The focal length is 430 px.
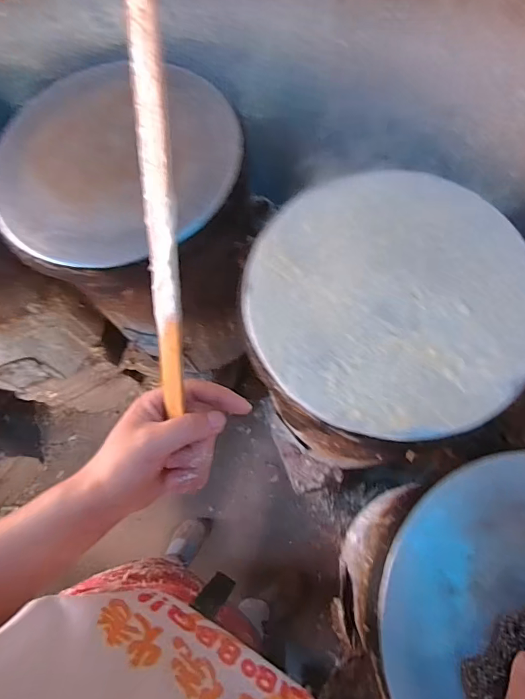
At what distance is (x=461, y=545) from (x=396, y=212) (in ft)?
1.371

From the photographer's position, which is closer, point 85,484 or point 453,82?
point 85,484

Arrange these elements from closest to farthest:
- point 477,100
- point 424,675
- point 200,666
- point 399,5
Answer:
point 200,666, point 424,675, point 399,5, point 477,100

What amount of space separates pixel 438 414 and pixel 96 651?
404mm

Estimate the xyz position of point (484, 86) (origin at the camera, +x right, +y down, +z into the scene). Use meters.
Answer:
(0.372, -0.438, 0.726)

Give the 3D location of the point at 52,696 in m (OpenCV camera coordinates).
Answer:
(-0.098, 0.163, 0.199)

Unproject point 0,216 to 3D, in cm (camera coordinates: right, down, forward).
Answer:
(-37.8, -19.1, 64.1)

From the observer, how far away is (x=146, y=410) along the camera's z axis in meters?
0.313

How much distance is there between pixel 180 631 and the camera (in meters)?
0.288

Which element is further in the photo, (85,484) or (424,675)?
(424,675)

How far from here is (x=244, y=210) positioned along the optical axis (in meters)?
0.751

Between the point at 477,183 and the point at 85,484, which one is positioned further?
the point at 477,183

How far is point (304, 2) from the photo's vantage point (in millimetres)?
708

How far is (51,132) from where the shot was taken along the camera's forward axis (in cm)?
67.0

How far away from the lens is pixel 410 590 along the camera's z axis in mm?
441

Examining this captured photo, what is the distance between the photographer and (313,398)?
20.12 inches

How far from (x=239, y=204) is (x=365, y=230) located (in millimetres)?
258

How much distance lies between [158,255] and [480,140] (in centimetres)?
79.1

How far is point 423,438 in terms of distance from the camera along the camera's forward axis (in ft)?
1.609

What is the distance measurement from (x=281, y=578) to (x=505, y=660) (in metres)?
0.824

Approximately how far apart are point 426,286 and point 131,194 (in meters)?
0.438

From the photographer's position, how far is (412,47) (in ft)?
2.343

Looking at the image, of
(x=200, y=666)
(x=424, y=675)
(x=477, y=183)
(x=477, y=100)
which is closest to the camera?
(x=200, y=666)
